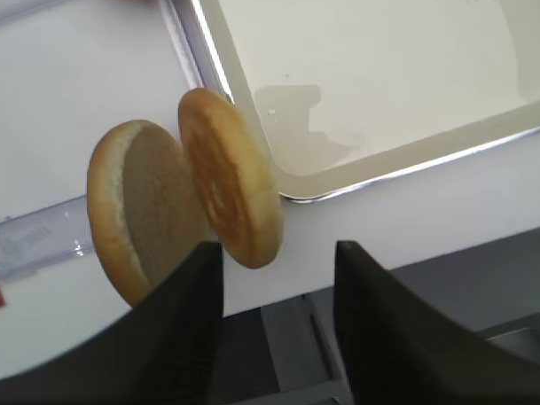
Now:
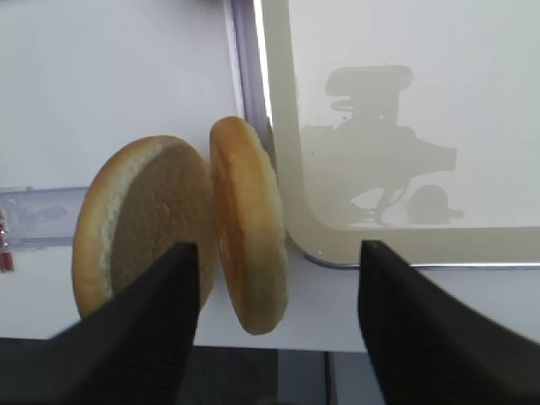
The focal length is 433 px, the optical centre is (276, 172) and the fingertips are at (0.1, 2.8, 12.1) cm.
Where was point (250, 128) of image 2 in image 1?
[214, 92]
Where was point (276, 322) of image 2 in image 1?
[277, 248]
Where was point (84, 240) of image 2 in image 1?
[98, 206]
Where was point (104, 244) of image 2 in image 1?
[116, 204]
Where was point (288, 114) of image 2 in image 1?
[240, 83]
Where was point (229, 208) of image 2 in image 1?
[215, 154]
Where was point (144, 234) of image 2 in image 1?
[144, 200]
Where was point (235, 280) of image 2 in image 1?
[236, 225]
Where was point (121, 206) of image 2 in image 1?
[122, 174]
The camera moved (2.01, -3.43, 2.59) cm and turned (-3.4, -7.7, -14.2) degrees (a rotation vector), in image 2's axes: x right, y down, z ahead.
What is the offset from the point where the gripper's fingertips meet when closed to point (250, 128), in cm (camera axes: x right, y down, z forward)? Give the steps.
In image 1: (214, 92)
Lens distortion: small
With the camera's turn undone = (214, 92) rotated by (3.4, 7.7, 14.2) degrees = (296, 60)
Shift in y = 60 − 128 = -68 px
Pixels from centre = 60 − 172 = -112 px
Depth = (focal length × move down − pixels from centre × move ahead) ÷ shift = (433 × (-3.43) − (-112) × 2.59) ÷ (-68) = (-1485.19 − (-290.08)) ÷ (-68) = -1195.11 ÷ (-68) = 17.6 cm
Right of the camera = (x − centre x) × depth ÷ focal length = (250 − 276) × 17.6 ÷ 433 = -1.1 cm
Down from the camera = (y − centre y) × depth ÷ focal length = (128 − 172) × 17.6 ÷ 433 = -1.8 cm
Offset = (right, down, depth) − fingertips = (-1.1, -1.8, 17.6) − (0.1, 2.8, 12.1) = (-1.2, -4.6, 5.5) cm
Between the fingers? no
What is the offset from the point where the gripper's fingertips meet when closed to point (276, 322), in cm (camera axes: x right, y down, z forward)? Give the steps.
In image 1: (277, 248)
Lens distortion: small
With the camera's turn undone = (277, 248) rotated by (3.4, 7.7, 14.2) degrees = (319, 227)
Shift in y = 227 − 322 = -95 px
Pixels from centre = 227 − 172 = 55 px
Depth = (focal length × move down − pixels from centre × move ahead) ÷ shift = (433 × (-3.43) − 55 × 2.59) ÷ (-95) = (-1485.19 − 142.45) ÷ (-95) = -1627.64 ÷ (-95) = 17.1 cm
Right of the camera = (x − centre x) × depth ÷ focal length = (276 − 276) × 17.1 ÷ 433 = 0.0 cm
Down from the camera = (y − centre y) × depth ÷ focal length = (322 − 172) × 17.1 ÷ 433 = 5.9 cm
Offset = (right, down, depth) − fingertips = (0.0, 5.9, 17.1) − (0.1, 2.8, 12.1) = (-0.1, 3.1, 5.0) cm
Between the fingers? no
